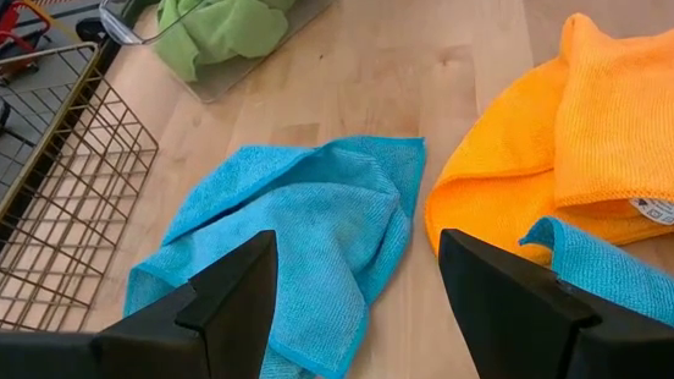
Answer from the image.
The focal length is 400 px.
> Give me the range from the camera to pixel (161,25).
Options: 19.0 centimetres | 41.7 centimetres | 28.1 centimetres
41.7 centimetres
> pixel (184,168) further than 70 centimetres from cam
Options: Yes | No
No
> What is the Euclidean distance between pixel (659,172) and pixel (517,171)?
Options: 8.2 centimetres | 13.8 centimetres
8.2 centimetres
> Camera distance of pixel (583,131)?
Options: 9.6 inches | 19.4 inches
9.6 inches
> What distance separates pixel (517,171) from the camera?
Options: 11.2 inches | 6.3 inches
11.2 inches
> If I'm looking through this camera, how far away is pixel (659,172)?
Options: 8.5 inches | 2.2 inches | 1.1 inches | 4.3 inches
8.5 inches
